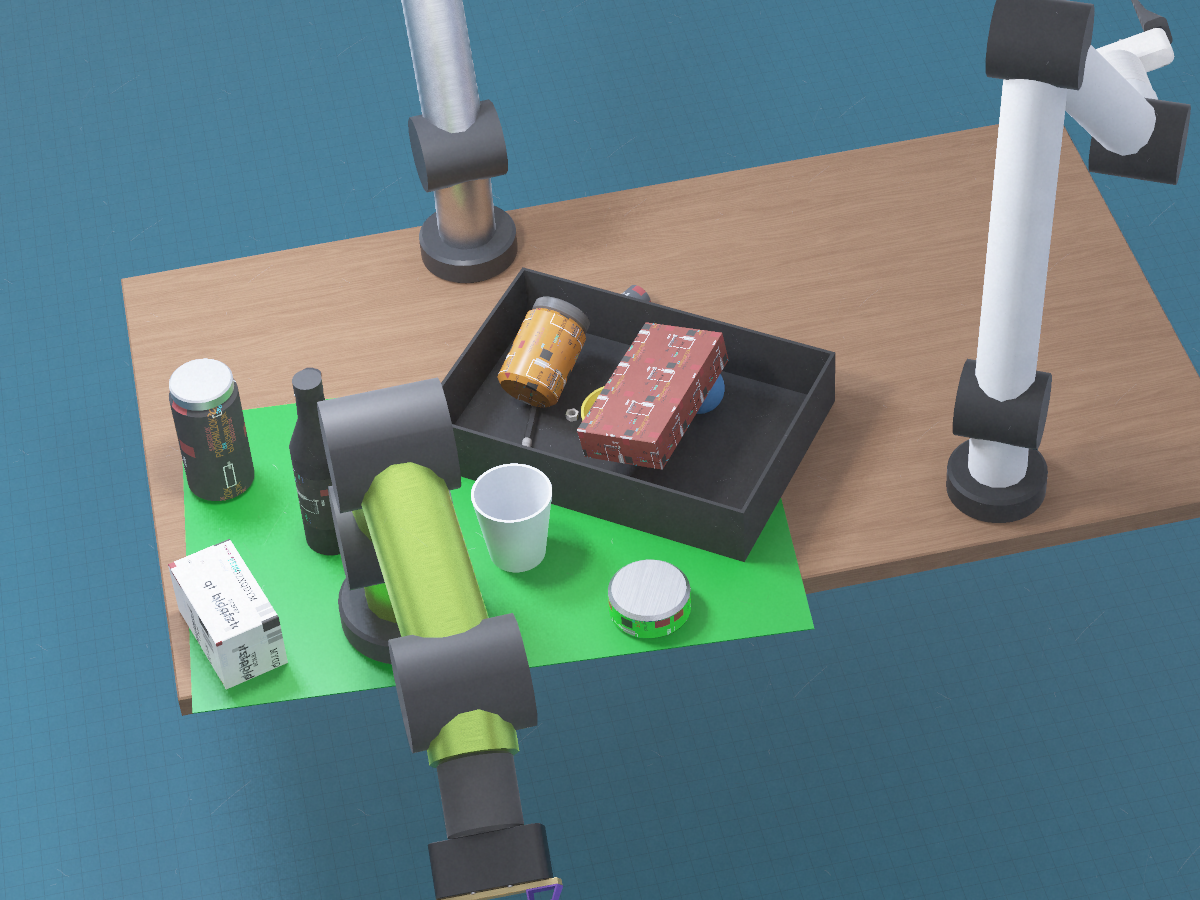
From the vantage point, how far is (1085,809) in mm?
3418

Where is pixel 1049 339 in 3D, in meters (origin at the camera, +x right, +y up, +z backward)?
(0.508, 0.125, -3.098)

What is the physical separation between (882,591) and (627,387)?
86.2cm

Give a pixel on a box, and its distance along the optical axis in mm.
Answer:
(653,395), 2925 mm

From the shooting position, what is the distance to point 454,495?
297.0cm

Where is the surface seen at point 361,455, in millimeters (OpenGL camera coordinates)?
(-219, -5, -2524)

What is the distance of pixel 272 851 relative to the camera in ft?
11.268

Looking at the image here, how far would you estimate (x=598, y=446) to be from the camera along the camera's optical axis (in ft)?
9.551

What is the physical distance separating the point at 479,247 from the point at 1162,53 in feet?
2.704

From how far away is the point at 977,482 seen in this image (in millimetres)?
2899

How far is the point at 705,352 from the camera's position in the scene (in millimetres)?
2960

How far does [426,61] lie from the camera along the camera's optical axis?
3.059m

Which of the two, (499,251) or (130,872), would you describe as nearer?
(499,251)

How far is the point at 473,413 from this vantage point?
305.4 cm

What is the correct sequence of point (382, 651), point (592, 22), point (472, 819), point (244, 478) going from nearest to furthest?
point (472, 819)
point (382, 651)
point (244, 478)
point (592, 22)

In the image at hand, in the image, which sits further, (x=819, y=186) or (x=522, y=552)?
(x=819, y=186)

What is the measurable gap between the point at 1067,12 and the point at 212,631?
1.033 metres

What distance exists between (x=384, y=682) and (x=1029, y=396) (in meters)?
0.720
